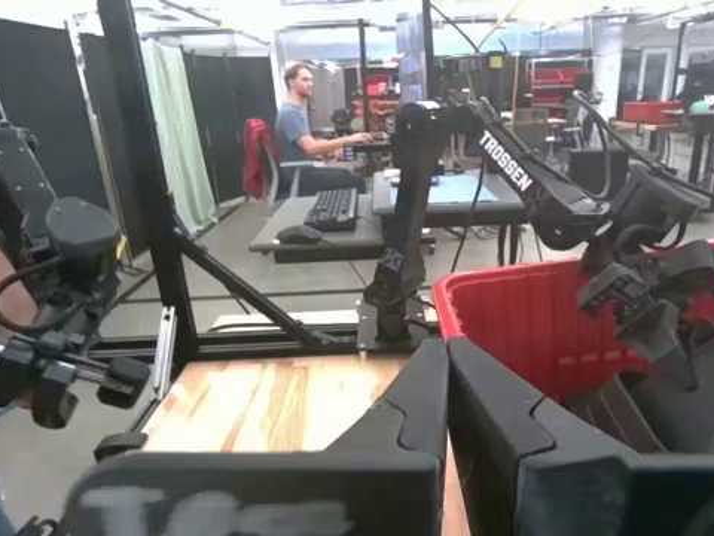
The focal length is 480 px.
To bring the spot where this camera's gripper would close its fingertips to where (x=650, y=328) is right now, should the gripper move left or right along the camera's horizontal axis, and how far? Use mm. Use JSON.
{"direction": "right", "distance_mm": 260}

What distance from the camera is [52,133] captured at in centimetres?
329.6

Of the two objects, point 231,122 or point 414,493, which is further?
point 231,122

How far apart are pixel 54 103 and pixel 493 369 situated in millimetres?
3982

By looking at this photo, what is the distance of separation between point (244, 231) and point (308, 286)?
1.635 meters

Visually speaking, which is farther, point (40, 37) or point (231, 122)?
point (231, 122)

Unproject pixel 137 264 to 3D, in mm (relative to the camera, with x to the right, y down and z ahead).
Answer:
(-1625, -27, 3763)

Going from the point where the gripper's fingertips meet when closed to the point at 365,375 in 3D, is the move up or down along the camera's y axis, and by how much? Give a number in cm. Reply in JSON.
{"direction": "down", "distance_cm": 15.4}

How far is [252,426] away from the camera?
2.244 ft

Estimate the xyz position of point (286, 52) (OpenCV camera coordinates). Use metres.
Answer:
(-0.697, -2.155, 4.939)

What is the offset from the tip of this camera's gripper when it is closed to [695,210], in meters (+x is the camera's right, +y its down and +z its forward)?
(0.322, -0.078, 0.352)

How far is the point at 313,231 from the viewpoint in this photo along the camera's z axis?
1262 mm

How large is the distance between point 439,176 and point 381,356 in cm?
91.6

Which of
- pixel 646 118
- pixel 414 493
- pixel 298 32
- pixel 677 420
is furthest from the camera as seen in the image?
pixel 298 32

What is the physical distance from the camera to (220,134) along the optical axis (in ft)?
16.896

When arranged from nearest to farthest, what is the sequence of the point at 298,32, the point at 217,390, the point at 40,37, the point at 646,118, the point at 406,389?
1. the point at 406,389
2. the point at 217,390
3. the point at 40,37
4. the point at 646,118
5. the point at 298,32

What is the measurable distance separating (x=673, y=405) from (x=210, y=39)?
548.5cm

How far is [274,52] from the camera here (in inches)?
194.86

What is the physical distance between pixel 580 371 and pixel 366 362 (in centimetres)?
34.2

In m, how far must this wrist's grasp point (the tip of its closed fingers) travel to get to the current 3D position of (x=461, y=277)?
0.508

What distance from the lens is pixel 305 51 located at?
4894mm

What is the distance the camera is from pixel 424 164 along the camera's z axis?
2.245 ft

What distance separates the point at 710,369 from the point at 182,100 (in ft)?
15.887

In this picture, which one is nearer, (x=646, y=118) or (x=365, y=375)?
(x=365, y=375)

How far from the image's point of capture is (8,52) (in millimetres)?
3022

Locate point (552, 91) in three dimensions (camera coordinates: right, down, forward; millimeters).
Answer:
(1976, -1781, 4727)

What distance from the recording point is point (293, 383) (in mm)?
778
